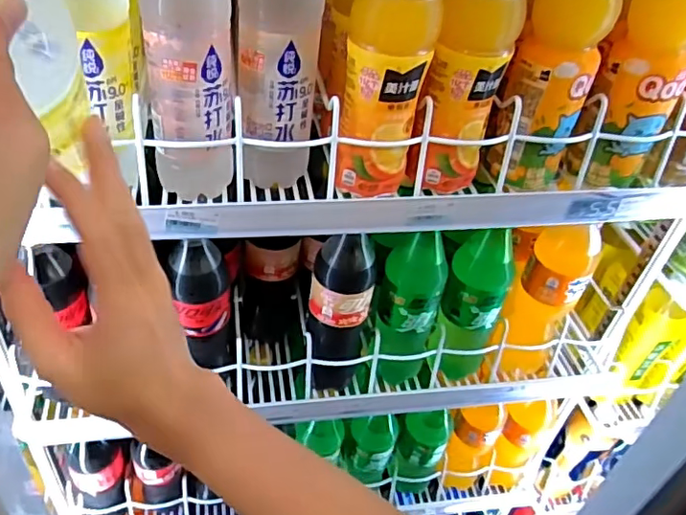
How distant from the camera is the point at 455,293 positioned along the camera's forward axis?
0.599 m

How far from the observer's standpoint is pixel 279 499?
0.316 m

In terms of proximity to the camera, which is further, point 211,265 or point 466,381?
point 466,381

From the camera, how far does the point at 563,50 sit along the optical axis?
1.459ft

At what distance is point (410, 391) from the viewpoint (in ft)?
2.171

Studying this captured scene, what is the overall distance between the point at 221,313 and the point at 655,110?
1.356ft

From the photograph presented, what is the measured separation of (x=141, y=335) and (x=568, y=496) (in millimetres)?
914

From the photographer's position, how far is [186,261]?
0.494 m

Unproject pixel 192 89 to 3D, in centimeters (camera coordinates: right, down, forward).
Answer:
(-10.5, -11.7, 38.0)

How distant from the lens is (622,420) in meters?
0.846

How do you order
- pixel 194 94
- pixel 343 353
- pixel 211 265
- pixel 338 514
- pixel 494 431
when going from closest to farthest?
pixel 338 514, pixel 194 94, pixel 211 265, pixel 343 353, pixel 494 431

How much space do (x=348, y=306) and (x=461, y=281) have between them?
0.124 m

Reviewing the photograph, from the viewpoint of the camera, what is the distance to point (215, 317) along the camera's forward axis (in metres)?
0.531

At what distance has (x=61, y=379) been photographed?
0.277 m

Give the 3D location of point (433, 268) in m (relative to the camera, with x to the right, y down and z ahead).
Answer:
(0.088, 0.010, 0.562)

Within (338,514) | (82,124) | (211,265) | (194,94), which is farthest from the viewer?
(211,265)

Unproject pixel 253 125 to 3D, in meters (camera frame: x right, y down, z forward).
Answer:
(-0.071, -0.103, 0.432)

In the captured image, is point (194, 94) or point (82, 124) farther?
point (194, 94)

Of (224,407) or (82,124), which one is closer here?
(82,124)

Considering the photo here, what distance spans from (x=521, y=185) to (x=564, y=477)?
62.5cm

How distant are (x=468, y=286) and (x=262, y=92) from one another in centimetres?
29.6

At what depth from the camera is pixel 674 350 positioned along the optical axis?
31.48 inches

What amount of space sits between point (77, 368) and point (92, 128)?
121 mm
